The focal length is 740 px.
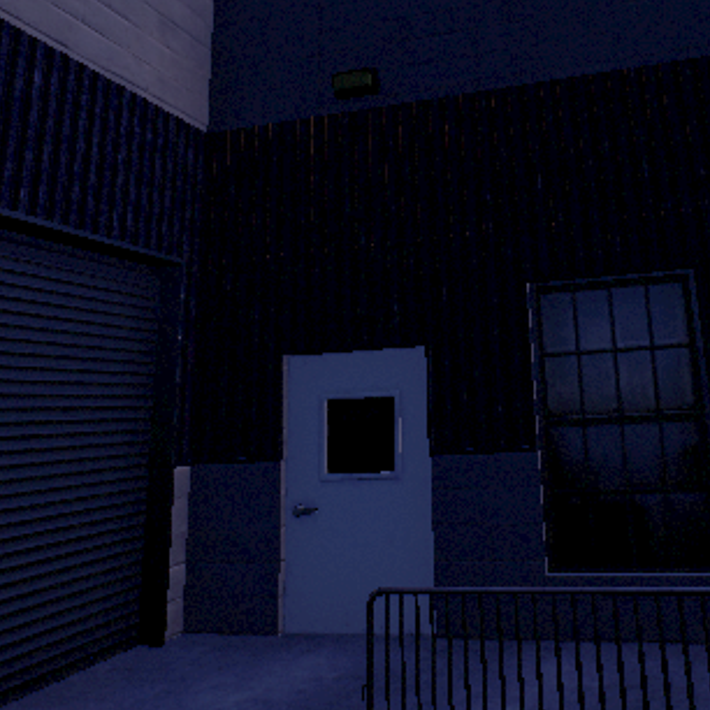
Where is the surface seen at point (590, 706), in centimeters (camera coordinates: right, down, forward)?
(156, 221, 511)

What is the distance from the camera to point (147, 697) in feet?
20.6

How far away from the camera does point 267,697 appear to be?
5990mm

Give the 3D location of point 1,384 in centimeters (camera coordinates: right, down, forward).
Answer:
(-260, 13, 633)

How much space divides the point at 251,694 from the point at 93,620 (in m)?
1.86

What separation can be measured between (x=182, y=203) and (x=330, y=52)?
2.24m

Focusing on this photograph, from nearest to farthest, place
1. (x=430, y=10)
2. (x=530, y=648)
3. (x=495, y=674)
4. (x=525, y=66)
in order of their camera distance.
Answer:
(x=495, y=674), (x=530, y=648), (x=525, y=66), (x=430, y=10)

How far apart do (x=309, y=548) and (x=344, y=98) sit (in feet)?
14.6

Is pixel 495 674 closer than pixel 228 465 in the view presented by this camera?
Yes

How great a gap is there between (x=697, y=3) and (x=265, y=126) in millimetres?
4663

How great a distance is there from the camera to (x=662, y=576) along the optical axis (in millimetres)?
6176

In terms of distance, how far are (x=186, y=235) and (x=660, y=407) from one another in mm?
5005

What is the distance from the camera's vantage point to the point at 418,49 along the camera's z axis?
736 cm

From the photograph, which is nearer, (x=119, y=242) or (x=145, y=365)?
(x=119, y=242)

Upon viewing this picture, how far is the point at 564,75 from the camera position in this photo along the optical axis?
263 inches

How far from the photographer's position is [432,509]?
7027 millimetres

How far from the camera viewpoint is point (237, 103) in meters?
8.22

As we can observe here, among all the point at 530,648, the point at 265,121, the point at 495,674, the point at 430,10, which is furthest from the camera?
the point at 265,121

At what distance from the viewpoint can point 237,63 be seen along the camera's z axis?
27.1 ft

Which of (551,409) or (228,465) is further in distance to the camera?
(228,465)

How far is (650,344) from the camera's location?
641 centimetres

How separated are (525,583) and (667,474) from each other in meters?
1.52

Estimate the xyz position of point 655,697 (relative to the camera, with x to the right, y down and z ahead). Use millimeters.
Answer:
(2011, 2204, 5125)
